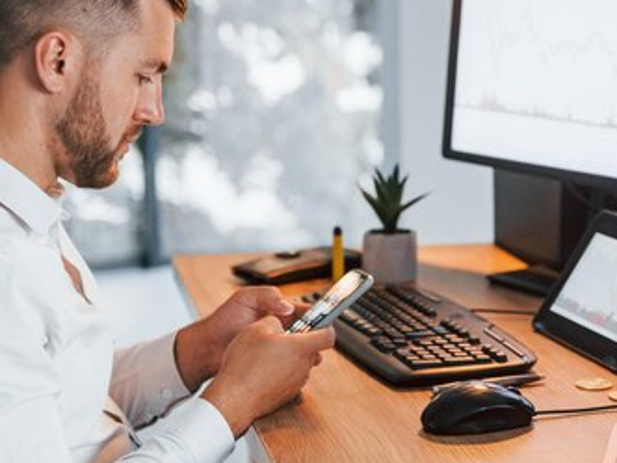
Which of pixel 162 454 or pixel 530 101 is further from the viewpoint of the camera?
pixel 530 101

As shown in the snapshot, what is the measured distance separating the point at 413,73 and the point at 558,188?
2102 millimetres

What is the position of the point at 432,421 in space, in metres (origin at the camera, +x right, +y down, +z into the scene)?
(0.12, 0.19, 1.46)

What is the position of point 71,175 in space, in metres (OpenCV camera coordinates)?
(-0.24, -0.06, 1.50)

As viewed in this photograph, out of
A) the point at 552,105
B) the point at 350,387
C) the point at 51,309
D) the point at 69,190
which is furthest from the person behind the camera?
the point at 69,190

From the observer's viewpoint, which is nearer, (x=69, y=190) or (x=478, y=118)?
(x=478, y=118)

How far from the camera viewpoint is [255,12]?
16.5 feet

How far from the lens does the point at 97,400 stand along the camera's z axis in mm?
1446

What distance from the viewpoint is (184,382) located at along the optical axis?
1.76 metres

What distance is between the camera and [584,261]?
1.86 metres

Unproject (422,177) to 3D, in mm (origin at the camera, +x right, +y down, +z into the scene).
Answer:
(337, -159, 4254)

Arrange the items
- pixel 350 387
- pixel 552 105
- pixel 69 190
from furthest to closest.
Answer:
1. pixel 69 190
2. pixel 552 105
3. pixel 350 387

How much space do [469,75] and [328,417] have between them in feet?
2.87

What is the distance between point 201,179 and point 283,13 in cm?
65

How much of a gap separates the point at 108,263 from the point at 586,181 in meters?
3.27

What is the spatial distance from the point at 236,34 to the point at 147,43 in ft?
11.8

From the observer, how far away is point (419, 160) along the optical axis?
13.9ft

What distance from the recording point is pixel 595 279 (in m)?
1.82

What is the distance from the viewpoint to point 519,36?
214 cm

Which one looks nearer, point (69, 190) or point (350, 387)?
point (350, 387)

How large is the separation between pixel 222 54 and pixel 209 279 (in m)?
2.84

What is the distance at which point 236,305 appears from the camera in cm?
176

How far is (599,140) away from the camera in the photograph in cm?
201
